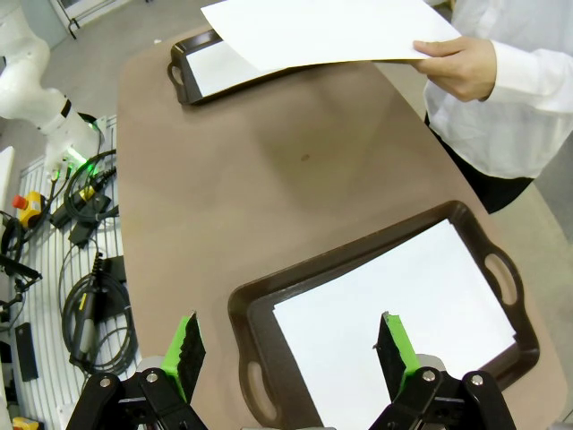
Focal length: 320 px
Depth-wise, the spot at pixel <537, 92> or the spot at pixel <66, 223>: which comes first?
=> the spot at pixel <537, 92>
How far off is the spot at pixel <115, 30> from the spot at pixel <101, 386>, in m?
=> ~3.829 m
How far is the spot at pixel <550, 365> from where the picture was taken, in m?
=> ~0.342 m
What's the camera's distance to the spot at pixel <256, 145>, in m?
=> ~0.578 m
Which has the lower depth value, the spot at pixel <115, 30> or the spot at pixel <101, 386>?
=> the spot at pixel <101, 386>
